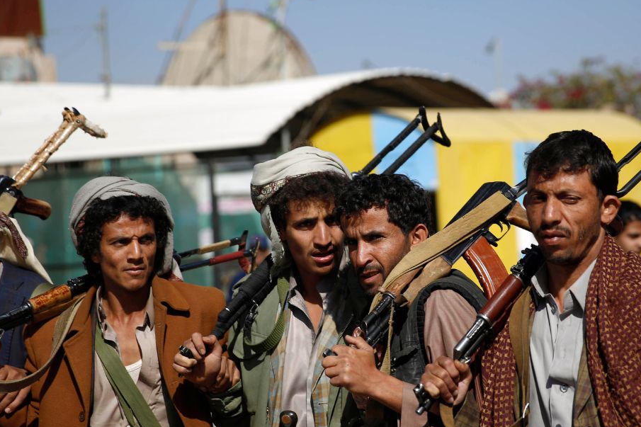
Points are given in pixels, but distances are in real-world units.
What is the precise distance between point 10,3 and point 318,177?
29876 millimetres

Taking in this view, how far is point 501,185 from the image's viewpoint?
11.4ft

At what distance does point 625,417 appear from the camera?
2394 mm

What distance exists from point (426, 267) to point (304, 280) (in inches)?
22.1

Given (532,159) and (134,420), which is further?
(134,420)

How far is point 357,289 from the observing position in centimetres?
340

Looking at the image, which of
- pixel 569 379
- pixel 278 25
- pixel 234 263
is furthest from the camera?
pixel 278 25

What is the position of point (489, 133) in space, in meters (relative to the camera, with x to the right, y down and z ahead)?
(2.17, -1.03, 12.00)

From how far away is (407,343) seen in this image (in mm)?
3020

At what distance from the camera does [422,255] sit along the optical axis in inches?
119

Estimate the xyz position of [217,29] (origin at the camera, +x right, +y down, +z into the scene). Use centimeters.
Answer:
(-238, -425, 2194)

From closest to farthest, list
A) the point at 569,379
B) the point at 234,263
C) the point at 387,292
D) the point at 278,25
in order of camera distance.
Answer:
the point at 569,379
the point at 387,292
the point at 234,263
the point at 278,25

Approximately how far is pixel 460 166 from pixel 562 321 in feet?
29.0

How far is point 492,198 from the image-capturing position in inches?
124

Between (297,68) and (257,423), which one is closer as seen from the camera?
(257,423)

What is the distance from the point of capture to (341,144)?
1163 cm

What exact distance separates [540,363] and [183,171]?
10002 mm

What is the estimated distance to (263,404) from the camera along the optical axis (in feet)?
10.9

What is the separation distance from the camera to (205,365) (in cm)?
323

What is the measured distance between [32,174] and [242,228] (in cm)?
903

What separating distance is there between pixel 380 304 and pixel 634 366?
86 centimetres

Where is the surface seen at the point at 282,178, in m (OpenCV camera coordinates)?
(-0.14, -0.13, 3.53)

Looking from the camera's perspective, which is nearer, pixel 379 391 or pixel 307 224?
pixel 379 391
